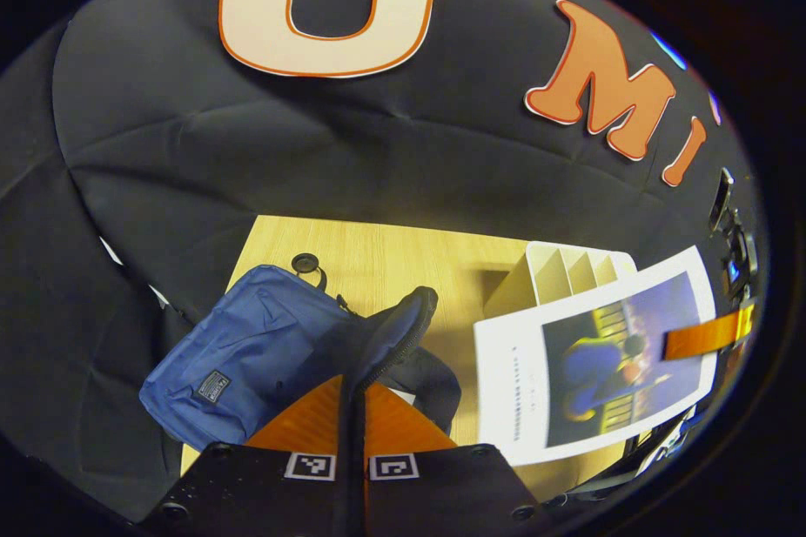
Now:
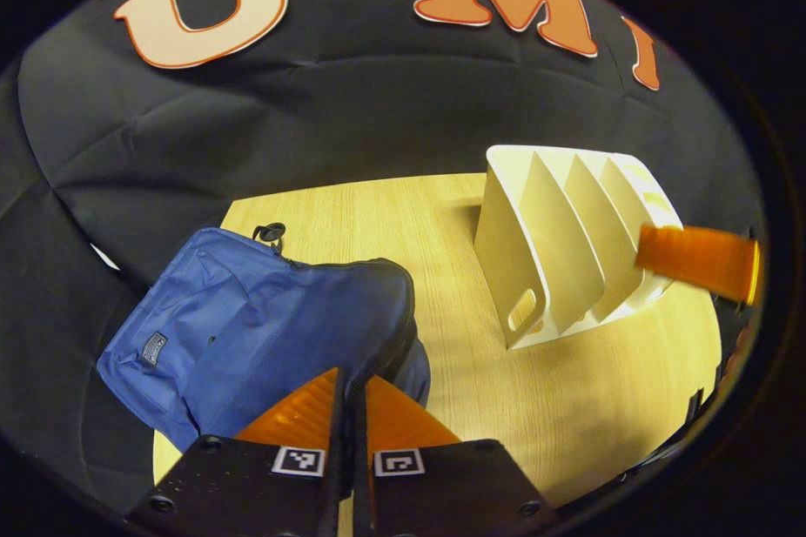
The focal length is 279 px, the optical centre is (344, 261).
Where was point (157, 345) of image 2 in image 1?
[219, 385]
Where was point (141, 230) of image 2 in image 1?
[156, 229]
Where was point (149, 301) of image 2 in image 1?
[199, 334]
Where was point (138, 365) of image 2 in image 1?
[196, 402]
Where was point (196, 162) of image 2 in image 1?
[240, 174]
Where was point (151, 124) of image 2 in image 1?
[206, 123]
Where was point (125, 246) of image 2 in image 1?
[135, 242]
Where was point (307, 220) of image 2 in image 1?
[340, 256]
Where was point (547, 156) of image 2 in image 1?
[565, 251]
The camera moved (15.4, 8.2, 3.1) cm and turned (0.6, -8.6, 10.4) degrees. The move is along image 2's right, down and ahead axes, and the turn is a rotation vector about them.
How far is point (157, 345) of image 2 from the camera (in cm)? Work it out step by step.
Same point in image 1: (219, 385)
Lens distortion: too large to triangulate
Estimated depth: about 27.6 cm
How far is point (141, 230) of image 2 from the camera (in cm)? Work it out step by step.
Same point in image 1: (156, 229)
Lens distortion: too large to triangulate
Estimated depth: about 56.2 cm
